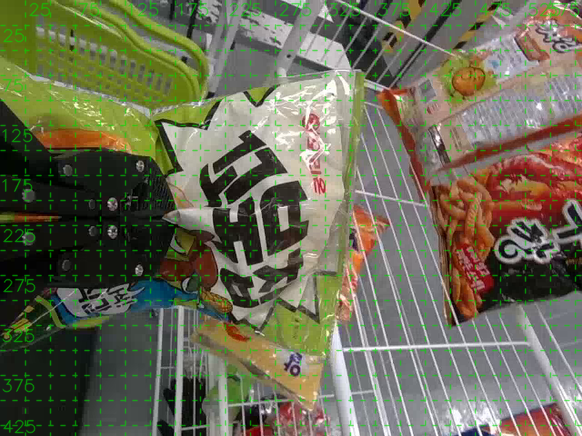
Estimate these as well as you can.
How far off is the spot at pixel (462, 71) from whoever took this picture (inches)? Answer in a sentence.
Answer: The depth is 16 inches.
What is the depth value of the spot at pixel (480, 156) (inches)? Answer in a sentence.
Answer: I'd estimate 16 inches.
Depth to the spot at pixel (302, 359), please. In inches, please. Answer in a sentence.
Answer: The depth is 19 inches.
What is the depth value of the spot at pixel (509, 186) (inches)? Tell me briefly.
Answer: Close to 13 inches.
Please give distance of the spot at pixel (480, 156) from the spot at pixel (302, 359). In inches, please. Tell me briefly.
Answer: Close to 13 inches.
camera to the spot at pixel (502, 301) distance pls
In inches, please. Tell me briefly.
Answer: About 13 inches.
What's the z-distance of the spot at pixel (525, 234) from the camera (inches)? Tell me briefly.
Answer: Estimated at 12 inches.
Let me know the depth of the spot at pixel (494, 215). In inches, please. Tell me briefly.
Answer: Estimated at 13 inches.
